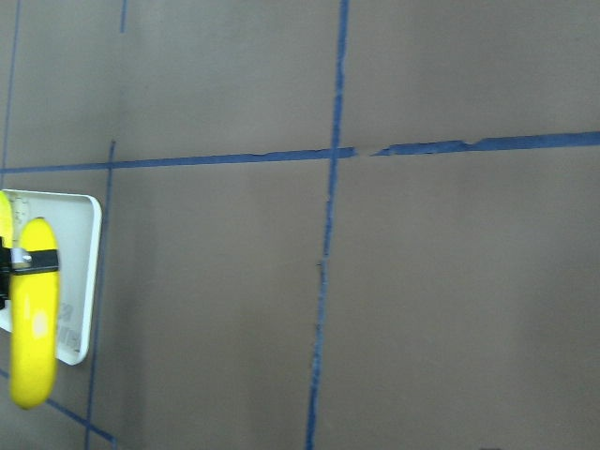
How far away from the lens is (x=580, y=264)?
31.0cm

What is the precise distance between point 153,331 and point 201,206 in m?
0.188

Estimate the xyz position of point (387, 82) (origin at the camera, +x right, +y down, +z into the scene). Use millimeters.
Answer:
(81, -132, 405)

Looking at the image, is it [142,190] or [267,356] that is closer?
[267,356]

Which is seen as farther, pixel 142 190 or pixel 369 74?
pixel 142 190

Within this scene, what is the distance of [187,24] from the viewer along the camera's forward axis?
0.577 meters

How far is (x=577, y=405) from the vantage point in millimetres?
307

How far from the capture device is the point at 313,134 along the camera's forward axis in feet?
1.478

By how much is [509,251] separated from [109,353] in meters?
0.568

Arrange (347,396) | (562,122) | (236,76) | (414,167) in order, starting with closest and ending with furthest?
(562,122) < (414,167) < (347,396) < (236,76)

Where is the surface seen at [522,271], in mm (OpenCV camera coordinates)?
(170, 37, 332)

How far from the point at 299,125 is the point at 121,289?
37.1 centimetres

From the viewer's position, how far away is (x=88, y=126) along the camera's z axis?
27.97 inches

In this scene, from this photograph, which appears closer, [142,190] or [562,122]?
[562,122]

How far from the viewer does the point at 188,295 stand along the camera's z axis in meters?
0.549

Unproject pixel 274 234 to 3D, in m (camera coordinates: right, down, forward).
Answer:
(-0.030, 0.012, 0.474)

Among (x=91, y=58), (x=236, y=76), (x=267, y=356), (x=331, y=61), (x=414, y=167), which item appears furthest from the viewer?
(x=91, y=58)

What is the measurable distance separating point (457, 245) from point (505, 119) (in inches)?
4.23

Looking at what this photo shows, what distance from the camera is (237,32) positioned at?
0.522 metres

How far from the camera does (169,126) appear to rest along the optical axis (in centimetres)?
58.9

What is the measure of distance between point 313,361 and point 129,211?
0.362 meters

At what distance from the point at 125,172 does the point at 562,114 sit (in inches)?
21.98

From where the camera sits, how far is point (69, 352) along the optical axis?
2.289 ft
